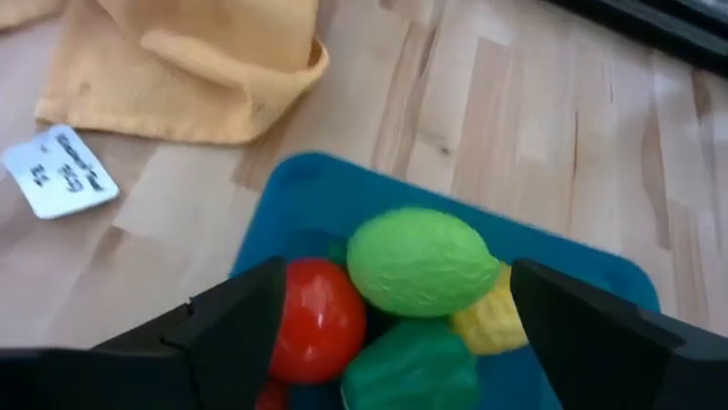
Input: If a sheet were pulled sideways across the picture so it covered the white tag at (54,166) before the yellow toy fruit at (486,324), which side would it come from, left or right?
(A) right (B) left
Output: (B) left
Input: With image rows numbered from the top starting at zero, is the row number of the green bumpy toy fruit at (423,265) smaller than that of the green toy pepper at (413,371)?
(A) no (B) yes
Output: (B) yes
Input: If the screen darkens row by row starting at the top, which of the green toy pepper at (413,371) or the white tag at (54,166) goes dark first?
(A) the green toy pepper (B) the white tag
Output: (B) the white tag
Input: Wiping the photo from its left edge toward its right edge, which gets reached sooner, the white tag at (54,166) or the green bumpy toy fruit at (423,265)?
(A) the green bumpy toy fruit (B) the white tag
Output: (B) the white tag
